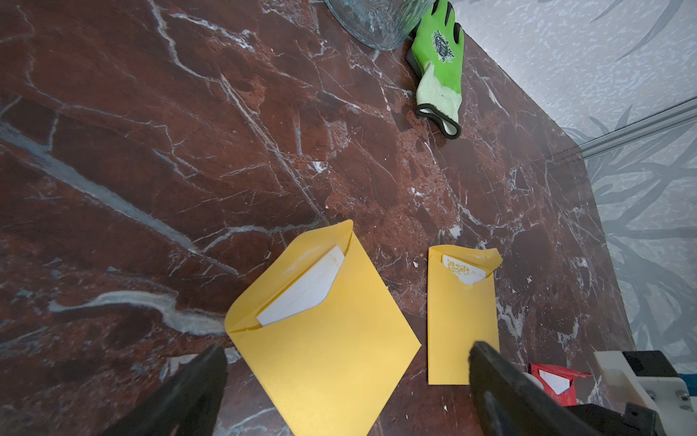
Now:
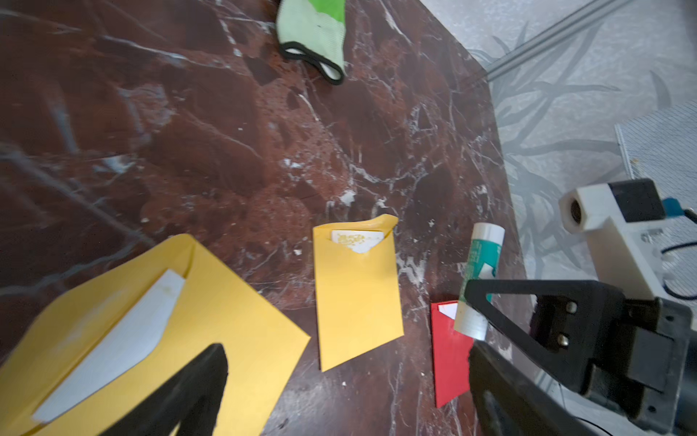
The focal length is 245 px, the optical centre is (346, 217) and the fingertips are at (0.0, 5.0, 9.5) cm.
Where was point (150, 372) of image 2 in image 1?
[318, 317]
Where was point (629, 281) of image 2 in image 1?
out of view
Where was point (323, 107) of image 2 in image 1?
[440, 154]
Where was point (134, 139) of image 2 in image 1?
[328, 153]
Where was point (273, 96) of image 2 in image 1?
[407, 140]
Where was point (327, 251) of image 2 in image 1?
[438, 271]
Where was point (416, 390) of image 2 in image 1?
out of view
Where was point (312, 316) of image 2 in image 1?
[423, 326]
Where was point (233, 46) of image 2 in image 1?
[386, 103]
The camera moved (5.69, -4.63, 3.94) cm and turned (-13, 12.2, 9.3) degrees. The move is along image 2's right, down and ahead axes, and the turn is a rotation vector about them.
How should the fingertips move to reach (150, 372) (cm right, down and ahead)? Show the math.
In image 1: (318, 317)
Lens distortion: small
Corrected for the turn = (318, 317) rotated by (13, -12.2, -9.3) degrees = (279, 267)
Shift in x = 279 − 150 = 129 px
Pixels from centre = 279 − 346 = -67 px
Depth = (focal length × move right − pixels from centre × move ahead) ÷ shift = (245 × 5.69 − (-67) × 3.94) ÷ 129 = (1394.05 − (-263.98)) ÷ 129 = 1658.03 ÷ 129 = 12.9 cm
Right of the camera ≈ -10.5 cm
Down from the camera ≈ 7.7 cm
Offset = (right, down, depth) − fingertips = (-10.5, 7.7, 12.9) − (0.0, 5.0, 9.5) = (-10.5, 2.7, 3.4) cm
Between the fingers? no
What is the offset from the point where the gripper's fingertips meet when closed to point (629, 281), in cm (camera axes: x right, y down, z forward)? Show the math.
In image 1: out of view, so can't triangulate
Depth by eye ≈ 16.2 cm
Right of the camera ≈ 18.8 cm
Down from the camera ≈ 4.0 cm
Offset = (right, down, depth) − fingertips = (18.8, 4.0, 16.2) − (0.0, 5.0, 9.5) = (18.8, -1.0, 6.7) cm
Between the fingers? no
